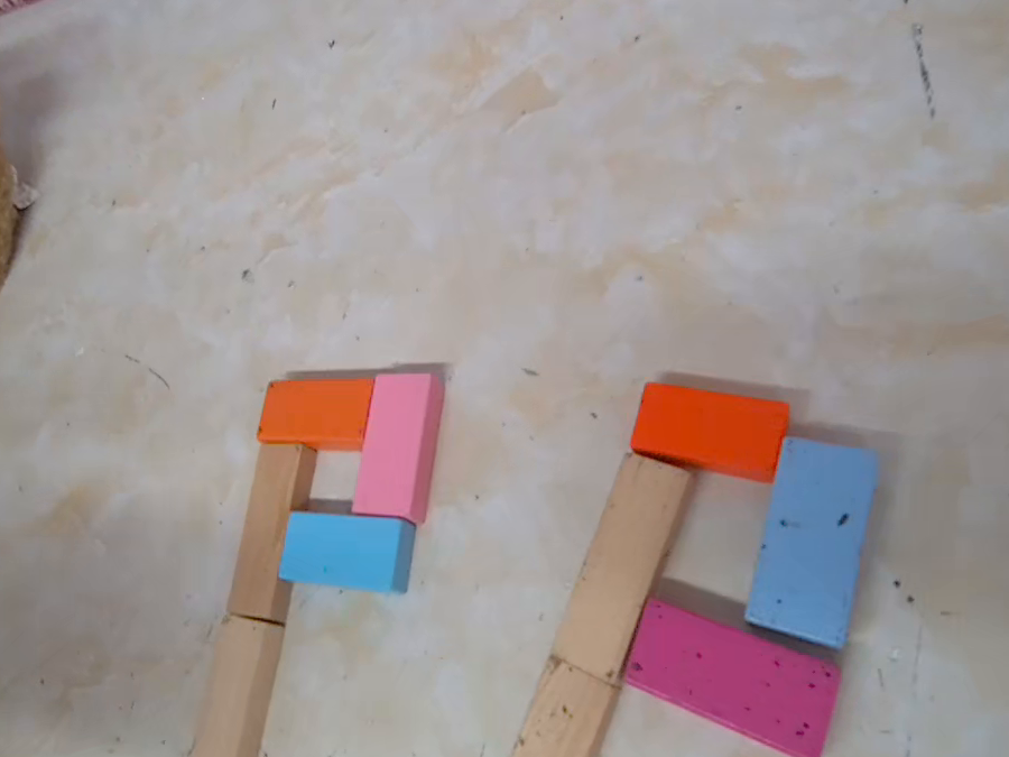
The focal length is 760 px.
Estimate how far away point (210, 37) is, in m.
0.515
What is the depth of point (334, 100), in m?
0.439
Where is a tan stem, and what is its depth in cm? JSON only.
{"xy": [584, 666], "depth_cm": 26.5}
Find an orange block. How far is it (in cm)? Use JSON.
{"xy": [710, 430], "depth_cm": 27.3}
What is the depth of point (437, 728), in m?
0.294
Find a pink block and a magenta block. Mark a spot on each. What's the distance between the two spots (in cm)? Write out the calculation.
Pink block: pixel (400, 444), depth ≈ 32.6 cm
Magenta block: pixel (732, 680), depth ≈ 24.3 cm
Difference across the image ≈ 12.7 cm
Depth difference = 32.6 − 24.3 = 8.3 cm
Straight-line distance = √(difference across the image² + depth difference²) = √(12.7² + 8.3²) = 15.2 cm
